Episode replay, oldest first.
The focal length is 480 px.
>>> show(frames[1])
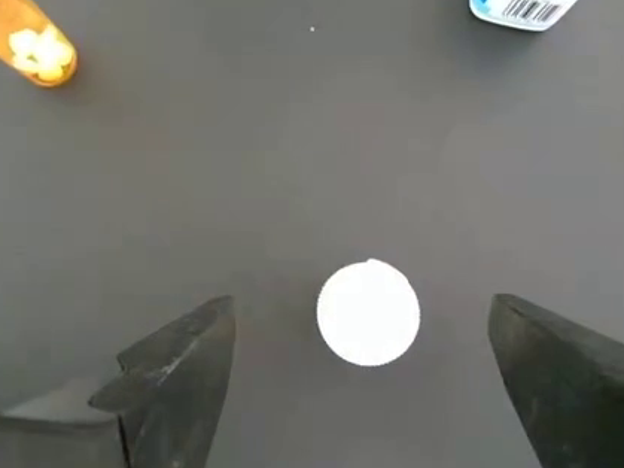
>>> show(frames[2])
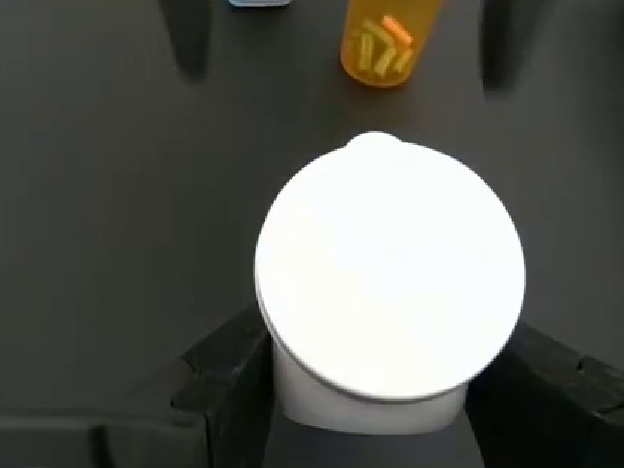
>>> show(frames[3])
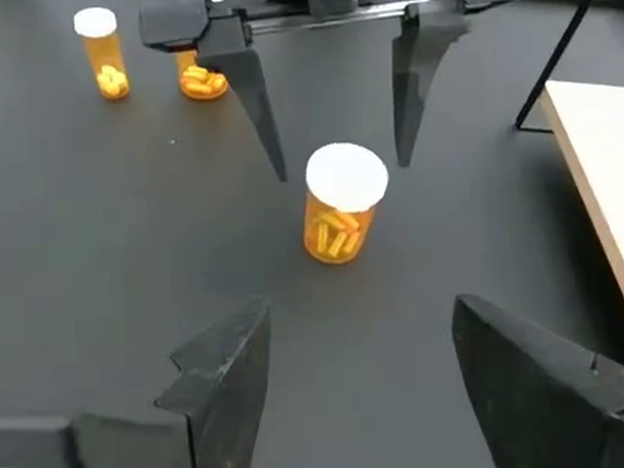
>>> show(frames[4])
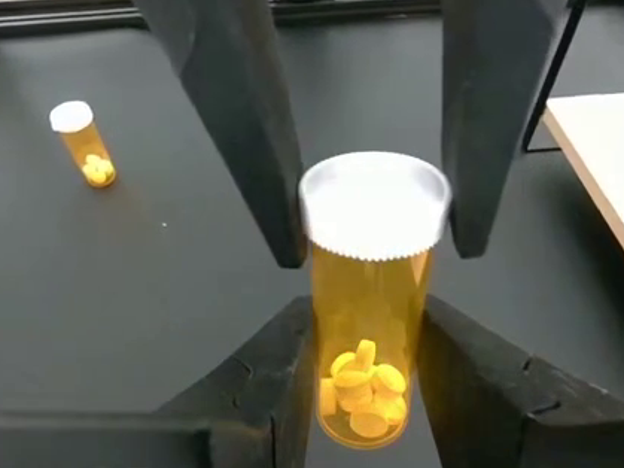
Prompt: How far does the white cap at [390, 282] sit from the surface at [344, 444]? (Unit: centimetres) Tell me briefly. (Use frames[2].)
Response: Best guess: 11.1 centimetres.

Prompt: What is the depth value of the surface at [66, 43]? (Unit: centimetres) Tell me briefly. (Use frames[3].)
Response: It's about 41.0 centimetres away.

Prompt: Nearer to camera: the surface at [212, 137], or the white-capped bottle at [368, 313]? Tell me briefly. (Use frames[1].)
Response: The white-capped bottle at [368, 313], it seems.

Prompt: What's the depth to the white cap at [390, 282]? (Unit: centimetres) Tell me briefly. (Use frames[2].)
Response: Approximately 7.3 centimetres.

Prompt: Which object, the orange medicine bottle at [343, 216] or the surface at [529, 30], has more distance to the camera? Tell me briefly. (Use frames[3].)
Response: The surface at [529, 30].

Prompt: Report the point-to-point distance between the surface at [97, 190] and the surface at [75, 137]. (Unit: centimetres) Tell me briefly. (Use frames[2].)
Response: About 2.9 centimetres apart.

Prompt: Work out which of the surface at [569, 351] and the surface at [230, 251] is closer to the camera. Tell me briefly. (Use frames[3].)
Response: The surface at [569, 351] is nearer the lens.

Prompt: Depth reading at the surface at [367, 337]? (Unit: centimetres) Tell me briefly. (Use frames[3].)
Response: Its depth is about 28.4 centimetres.

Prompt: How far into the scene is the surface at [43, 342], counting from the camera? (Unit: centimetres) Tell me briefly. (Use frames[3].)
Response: Depth: 26.3 centimetres.

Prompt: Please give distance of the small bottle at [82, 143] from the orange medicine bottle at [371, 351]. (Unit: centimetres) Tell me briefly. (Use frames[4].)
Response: roughly 31.0 centimetres

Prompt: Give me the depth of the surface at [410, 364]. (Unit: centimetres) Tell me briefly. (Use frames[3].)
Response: Close to 27.7 centimetres.

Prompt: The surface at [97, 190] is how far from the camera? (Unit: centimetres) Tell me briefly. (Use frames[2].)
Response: Approximately 19.7 centimetres.

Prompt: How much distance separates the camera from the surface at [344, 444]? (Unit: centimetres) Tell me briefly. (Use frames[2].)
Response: Somewhere near 16.4 centimetres.

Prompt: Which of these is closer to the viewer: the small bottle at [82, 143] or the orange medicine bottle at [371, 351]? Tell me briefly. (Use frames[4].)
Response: The orange medicine bottle, I think.

